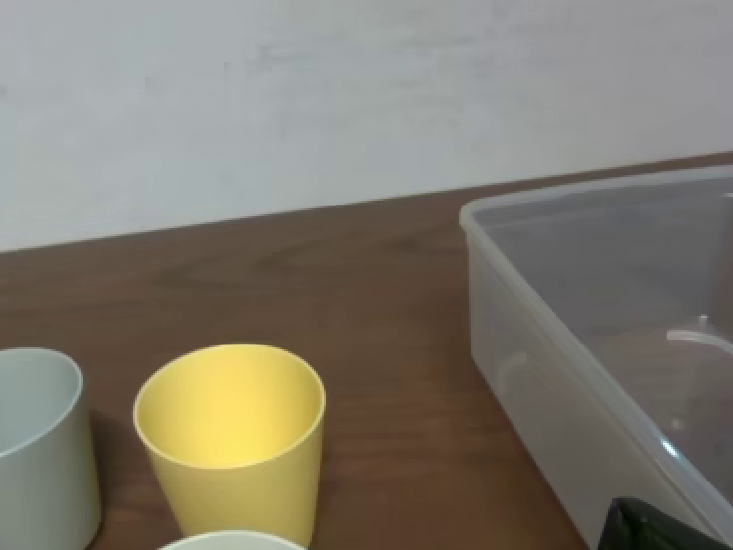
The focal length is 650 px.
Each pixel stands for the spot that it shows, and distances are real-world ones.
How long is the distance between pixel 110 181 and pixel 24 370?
30.1 centimetres

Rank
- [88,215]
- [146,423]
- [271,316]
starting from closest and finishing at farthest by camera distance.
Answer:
[146,423]
[271,316]
[88,215]

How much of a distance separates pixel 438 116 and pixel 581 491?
382 mm

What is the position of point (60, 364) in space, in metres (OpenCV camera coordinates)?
(-0.136, 0.040, 0.269)

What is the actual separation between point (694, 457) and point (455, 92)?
14.19 inches

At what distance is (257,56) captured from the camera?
0.526 m

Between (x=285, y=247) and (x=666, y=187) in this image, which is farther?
(x=285, y=247)

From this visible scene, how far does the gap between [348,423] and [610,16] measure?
43.2cm

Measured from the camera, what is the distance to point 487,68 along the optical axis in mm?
580

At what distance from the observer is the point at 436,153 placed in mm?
606

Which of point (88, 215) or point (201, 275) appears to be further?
point (88, 215)

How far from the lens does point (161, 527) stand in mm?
294

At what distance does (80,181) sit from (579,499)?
45.6 centimetres

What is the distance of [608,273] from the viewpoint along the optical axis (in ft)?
1.334

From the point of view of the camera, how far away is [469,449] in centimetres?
34.2

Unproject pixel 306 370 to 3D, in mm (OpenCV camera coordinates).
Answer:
(-25, 39, 262)

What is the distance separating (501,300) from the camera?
1.095ft

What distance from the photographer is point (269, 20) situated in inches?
20.33

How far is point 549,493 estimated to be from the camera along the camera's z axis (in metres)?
0.318

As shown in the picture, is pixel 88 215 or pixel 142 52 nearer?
pixel 142 52

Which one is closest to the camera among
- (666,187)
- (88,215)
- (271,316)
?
(666,187)

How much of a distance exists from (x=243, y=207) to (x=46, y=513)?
37.3 cm

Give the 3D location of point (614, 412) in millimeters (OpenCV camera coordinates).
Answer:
(86, 49, 238)
